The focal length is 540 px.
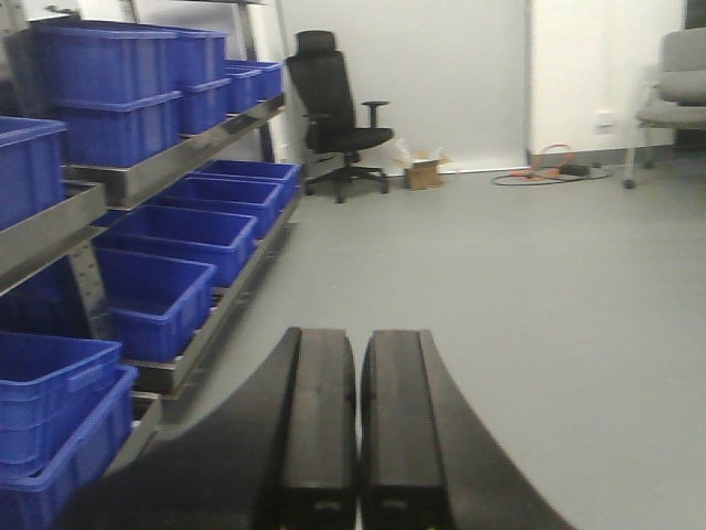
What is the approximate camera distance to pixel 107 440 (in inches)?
44.34

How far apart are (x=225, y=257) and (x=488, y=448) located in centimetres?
189.3

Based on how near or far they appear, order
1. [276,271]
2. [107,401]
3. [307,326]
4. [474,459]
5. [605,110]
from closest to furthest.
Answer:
[474,459] → [107,401] → [307,326] → [276,271] → [605,110]

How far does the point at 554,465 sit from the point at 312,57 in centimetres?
320.1

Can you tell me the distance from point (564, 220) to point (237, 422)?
3.119 metres

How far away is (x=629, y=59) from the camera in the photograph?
12.158ft

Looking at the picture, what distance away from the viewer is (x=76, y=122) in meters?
1.144

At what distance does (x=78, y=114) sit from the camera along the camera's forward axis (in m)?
1.133

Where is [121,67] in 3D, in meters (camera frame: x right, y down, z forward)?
(-0.460, -0.364, 1.164)

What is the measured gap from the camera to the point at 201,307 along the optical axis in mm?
1675

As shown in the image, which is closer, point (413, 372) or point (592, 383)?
point (413, 372)

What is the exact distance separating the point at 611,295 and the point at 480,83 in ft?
7.440

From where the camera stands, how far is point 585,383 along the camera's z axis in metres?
1.608

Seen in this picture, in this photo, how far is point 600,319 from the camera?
1938 mm

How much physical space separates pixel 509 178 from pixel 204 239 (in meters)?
2.526

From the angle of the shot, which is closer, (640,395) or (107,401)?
(107,401)

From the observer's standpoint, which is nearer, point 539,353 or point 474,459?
point 474,459

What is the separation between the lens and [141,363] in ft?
4.992

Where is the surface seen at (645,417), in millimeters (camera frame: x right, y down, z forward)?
(800, 465, 1443)

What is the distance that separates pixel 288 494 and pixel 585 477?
1.429 metres

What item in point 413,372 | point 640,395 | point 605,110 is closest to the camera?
point 413,372

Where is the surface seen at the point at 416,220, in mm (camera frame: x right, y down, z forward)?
(456, -120, 3260)

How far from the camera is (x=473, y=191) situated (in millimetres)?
3710
